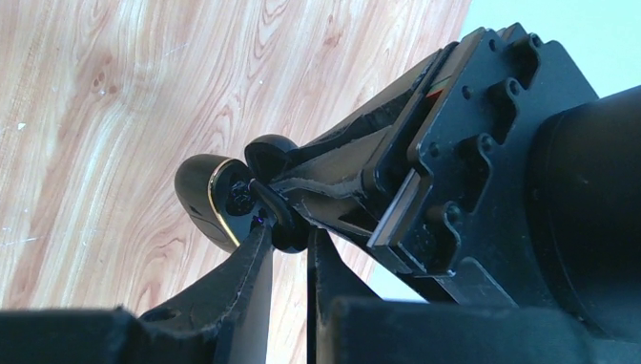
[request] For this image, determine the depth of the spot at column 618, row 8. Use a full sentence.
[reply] The spot at column 618, row 8 has a depth from the camera of 49.0 cm.
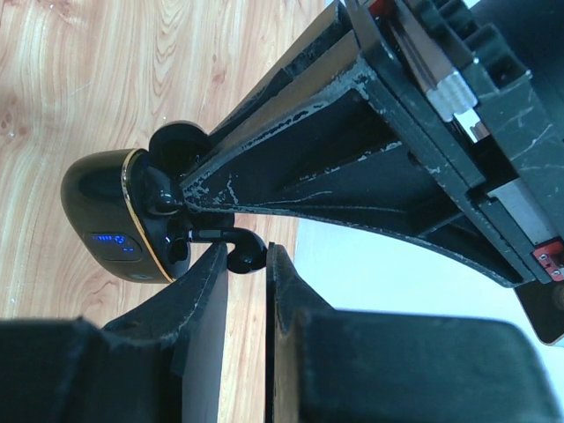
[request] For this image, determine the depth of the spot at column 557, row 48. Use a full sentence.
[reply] The spot at column 557, row 48 has a depth from the camera of 8.8 cm.
